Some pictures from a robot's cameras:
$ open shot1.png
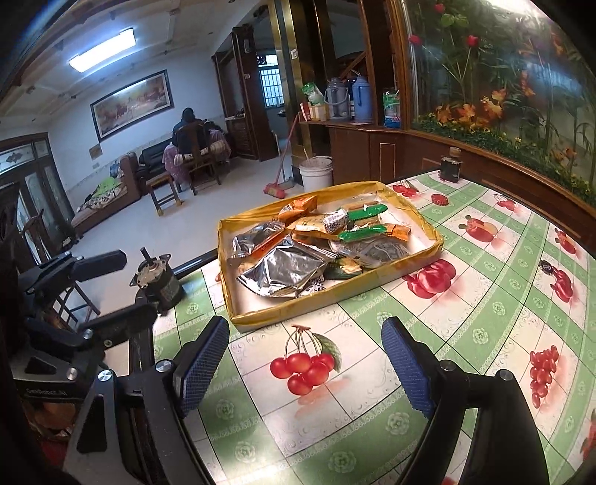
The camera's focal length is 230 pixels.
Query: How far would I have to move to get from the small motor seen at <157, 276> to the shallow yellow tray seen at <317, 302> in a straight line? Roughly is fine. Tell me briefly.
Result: About 0.21 m, straight-line.
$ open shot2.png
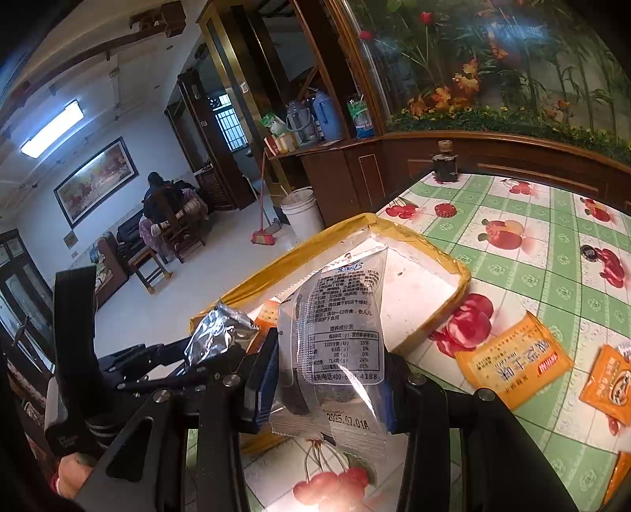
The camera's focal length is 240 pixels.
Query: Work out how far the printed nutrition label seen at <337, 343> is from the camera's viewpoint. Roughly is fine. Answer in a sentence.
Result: I'd estimate 0.10 m.
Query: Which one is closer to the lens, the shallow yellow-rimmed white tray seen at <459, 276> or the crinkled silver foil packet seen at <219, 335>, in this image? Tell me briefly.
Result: The crinkled silver foil packet, it seems.
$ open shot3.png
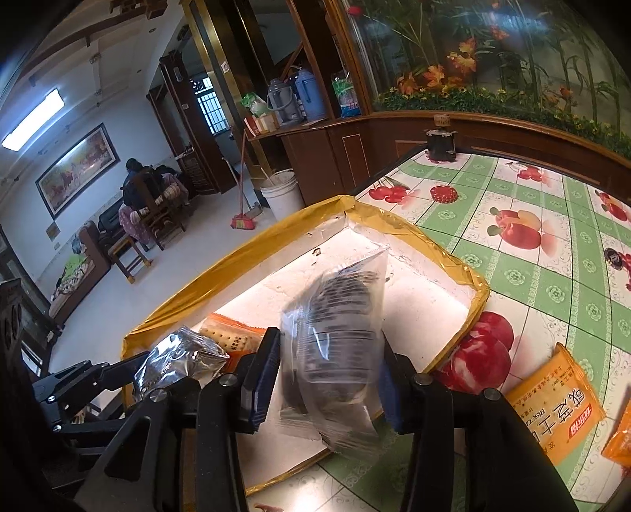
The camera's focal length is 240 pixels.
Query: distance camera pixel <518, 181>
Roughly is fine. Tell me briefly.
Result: 0.28 m or so.
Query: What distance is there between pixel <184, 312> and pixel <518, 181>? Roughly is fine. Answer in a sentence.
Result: It's about 0.51 m.
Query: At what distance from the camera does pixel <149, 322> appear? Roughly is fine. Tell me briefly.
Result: Close to 0.20 m.
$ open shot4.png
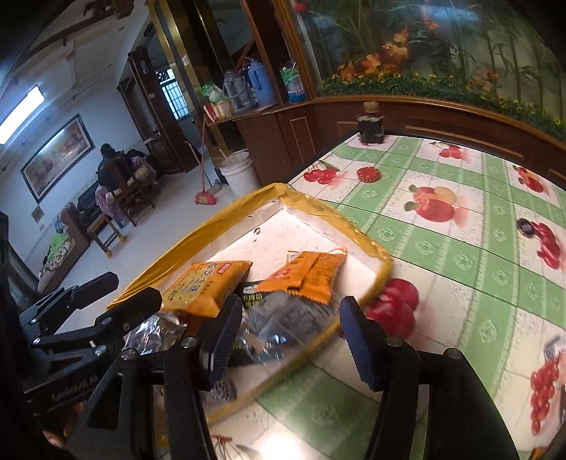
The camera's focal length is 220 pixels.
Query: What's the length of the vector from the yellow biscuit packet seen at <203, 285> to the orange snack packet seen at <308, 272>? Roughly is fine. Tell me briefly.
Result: Around 0.10 m, point to point.
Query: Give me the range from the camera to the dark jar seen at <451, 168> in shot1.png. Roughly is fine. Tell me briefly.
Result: About 0.48 m from the camera.
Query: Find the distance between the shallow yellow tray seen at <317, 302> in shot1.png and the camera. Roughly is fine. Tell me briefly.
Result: About 0.25 m.
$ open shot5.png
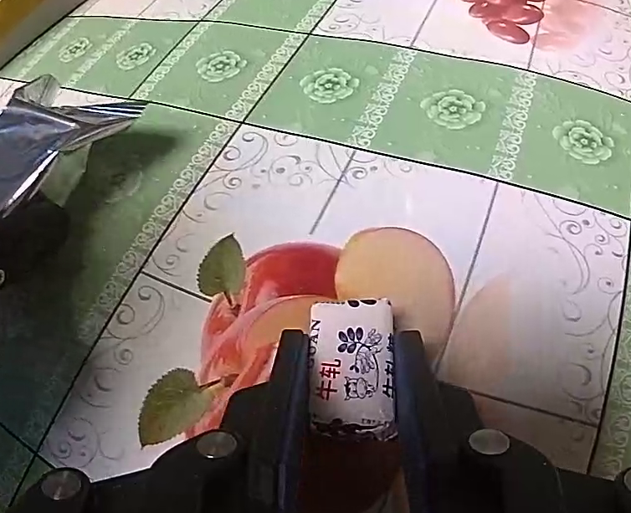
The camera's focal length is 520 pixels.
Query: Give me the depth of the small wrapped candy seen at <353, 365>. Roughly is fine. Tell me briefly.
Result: Approximately 0.12 m.
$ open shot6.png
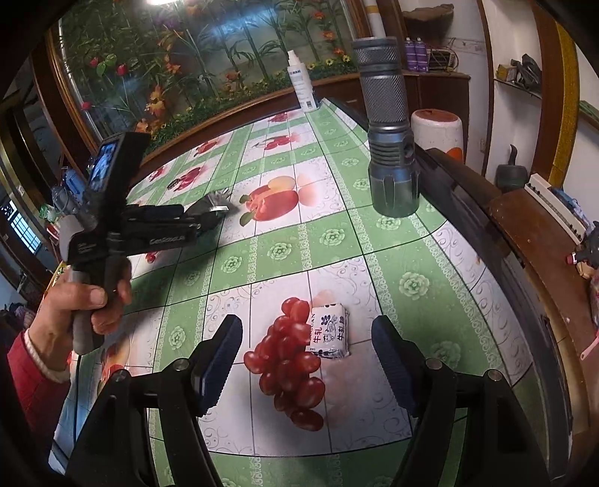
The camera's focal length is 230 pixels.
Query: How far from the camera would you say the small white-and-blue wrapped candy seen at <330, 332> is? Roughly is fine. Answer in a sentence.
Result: The small white-and-blue wrapped candy seen at <330, 332> sits about 0.13 m away.
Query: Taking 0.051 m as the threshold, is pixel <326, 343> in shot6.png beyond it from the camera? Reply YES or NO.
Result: YES
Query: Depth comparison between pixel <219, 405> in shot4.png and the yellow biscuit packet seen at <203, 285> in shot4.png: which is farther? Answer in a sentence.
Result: I'd go with the yellow biscuit packet seen at <203, 285> in shot4.png.
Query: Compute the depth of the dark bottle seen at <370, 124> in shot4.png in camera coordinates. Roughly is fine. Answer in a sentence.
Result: That's 0.39 m.
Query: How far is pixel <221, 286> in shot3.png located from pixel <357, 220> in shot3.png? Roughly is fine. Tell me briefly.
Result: Straight line: 0.16 m.
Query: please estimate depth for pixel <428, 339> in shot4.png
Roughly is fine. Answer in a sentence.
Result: Its depth is about 0.14 m.
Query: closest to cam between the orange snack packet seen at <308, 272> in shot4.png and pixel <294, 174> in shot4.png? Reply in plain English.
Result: Going with the orange snack packet seen at <308, 272> in shot4.png.
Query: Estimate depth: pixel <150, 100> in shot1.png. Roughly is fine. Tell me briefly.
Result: Around 3.14 m.
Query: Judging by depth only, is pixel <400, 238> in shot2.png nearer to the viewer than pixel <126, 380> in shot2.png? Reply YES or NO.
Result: NO
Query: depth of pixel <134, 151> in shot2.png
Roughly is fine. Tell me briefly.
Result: Looks like 3.21 m.
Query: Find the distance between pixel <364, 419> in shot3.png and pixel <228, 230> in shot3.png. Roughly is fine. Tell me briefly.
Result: Straight line: 2.37 m.
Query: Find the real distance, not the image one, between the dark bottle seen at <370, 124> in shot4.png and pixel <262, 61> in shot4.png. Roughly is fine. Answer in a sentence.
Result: I get 1.21 m.
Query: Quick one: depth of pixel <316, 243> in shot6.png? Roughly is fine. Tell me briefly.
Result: Depth: 0.20 m.
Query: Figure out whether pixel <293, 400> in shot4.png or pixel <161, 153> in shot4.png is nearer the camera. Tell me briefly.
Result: Pixel <293, 400> in shot4.png, by the look of it.
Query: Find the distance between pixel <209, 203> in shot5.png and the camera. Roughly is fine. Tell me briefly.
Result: 0.17 m or so.
